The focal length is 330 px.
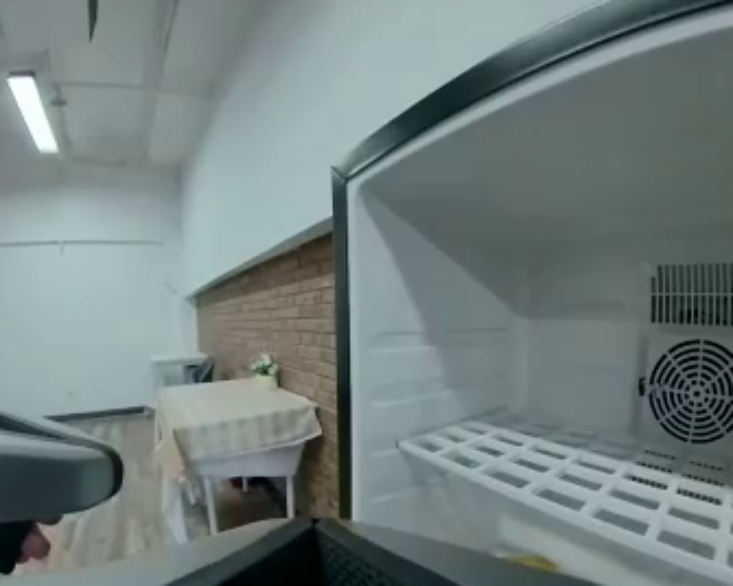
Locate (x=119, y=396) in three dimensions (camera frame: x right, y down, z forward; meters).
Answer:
(-2.779, 1.087, 2.981)

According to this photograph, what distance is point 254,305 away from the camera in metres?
1.942

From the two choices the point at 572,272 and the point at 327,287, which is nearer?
the point at 572,272

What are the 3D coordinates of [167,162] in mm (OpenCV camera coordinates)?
(-2374, -1689, 3606)

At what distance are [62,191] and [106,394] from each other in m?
2.440

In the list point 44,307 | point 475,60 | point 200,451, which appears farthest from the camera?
point 44,307

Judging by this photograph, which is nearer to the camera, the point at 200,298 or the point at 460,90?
the point at 460,90

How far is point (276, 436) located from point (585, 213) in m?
1.216

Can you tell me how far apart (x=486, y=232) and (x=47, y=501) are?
1.114 feet

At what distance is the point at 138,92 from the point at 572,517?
11.796 ft

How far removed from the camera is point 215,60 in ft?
7.388

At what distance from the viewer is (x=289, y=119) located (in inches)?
50.59

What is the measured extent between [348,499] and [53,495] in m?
0.208

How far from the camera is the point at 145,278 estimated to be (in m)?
3.363

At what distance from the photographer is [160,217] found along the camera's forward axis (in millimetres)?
3551

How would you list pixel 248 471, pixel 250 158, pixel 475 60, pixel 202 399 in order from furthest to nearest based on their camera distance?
pixel 250 158 → pixel 202 399 → pixel 248 471 → pixel 475 60

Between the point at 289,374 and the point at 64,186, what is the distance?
12.397 ft

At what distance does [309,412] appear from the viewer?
1.260 meters

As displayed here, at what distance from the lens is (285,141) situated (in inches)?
51.83

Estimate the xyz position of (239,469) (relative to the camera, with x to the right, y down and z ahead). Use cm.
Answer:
(-47.5, 65.7, 106.8)

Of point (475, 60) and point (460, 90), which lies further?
point (475, 60)

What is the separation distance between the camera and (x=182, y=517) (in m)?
0.900

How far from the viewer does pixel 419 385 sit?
25.7cm
